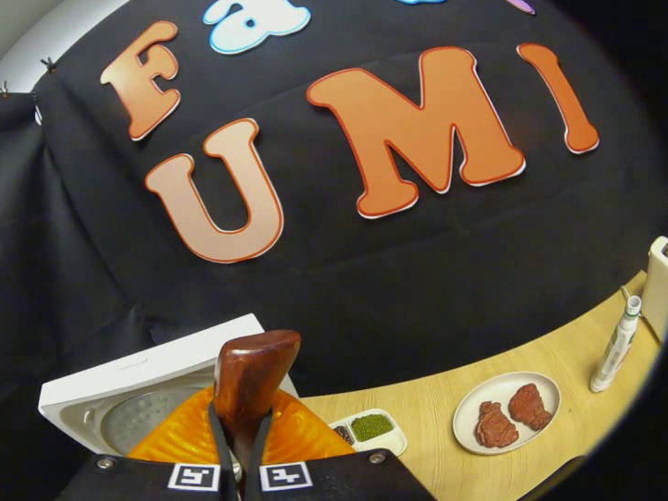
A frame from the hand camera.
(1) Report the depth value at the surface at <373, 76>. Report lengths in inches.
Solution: Approximately 18.1 in
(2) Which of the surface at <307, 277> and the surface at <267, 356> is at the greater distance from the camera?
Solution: The surface at <307, 277>
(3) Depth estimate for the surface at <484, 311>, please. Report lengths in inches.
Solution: Approximately 23.7 in
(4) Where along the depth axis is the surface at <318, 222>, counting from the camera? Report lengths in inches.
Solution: Approximately 22.5 in
